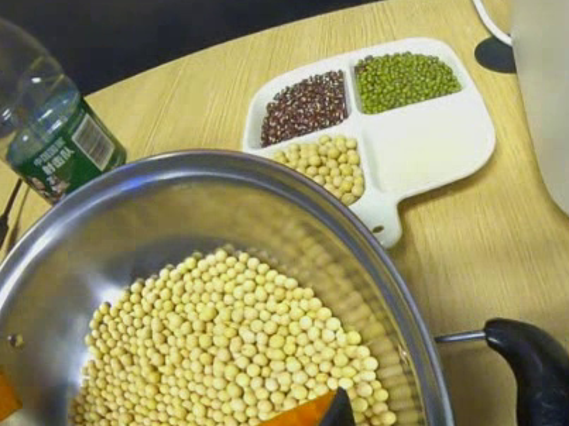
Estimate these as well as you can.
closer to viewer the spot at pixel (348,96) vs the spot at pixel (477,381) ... spot at pixel (477,381)
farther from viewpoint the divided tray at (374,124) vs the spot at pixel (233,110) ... spot at pixel (233,110)
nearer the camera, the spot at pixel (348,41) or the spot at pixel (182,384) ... spot at pixel (182,384)
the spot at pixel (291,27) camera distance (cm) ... 40.6
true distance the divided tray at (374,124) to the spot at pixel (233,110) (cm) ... 12.9
